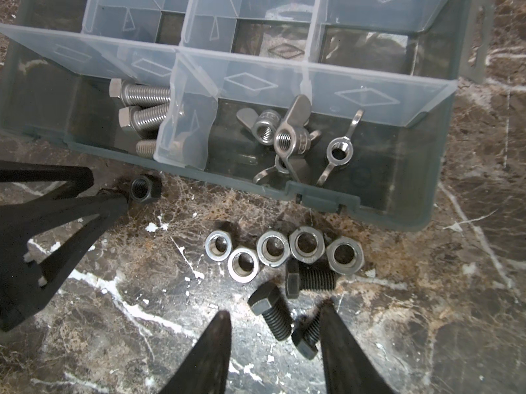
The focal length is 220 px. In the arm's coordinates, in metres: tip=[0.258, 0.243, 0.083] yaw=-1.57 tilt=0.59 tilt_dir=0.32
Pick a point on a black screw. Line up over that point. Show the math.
Black screw: at (266, 302)
Going straight down, the gripper lands at: (290, 285)
Gap right in the picture ≈ -0.015 m
Gap up in the picture ≈ -0.012 m
Picture right, in the arm's axes = (cos(yaw), sin(yaw)) = (cos(-1.57), sin(-1.57)) = (0.001, -1.000)
Picture up, in the arm's axes = (-sin(yaw), cos(yaw)) = (1.000, 0.001)
Move = gap right * picture right + gap up * picture up = -0.015 * (0.001, -1.000) + (-0.012) * (1.000, 0.001) = (-0.012, 0.015) m
Goal = tip + move = (0.258, 0.243) + (-0.012, 0.015) = (0.246, 0.258) m
Length of the move = sqrt((-0.012)^2 + 0.015^2) = 0.019 m
Lined up before moving (within 0.02 m)? 0.019 < 0.02, so yes
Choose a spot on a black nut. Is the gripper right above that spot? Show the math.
Black nut: at (146, 187)
Going straight down, the gripper lands at: (290, 285)
Gap right in the picture ≈ -0.125 m
Gap up in the picture ≈ 0.064 m
Picture right, in the arm's axes = (cos(yaw), sin(yaw)) = (cos(-1.57), sin(-1.57)) = (0.001, -1.000)
Picture up, in the arm's axes = (-sin(yaw), cos(yaw)) = (1.000, 0.001)
Move = gap right * picture right + gap up * picture up = -0.125 * (0.001, -1.000) + 0.064 * (1.000, 0.001) = (0.064, 0.125) m
Goal = tip + move = (0.258, 0.243) + (0.064, 0.125) = (0.322, 0.368) m
Length of the move = sqrt(0.064^2 + 0.125^2) = 0.140 m
Lined up (within 0.02 m)? 0.140 >= 0.02, so no
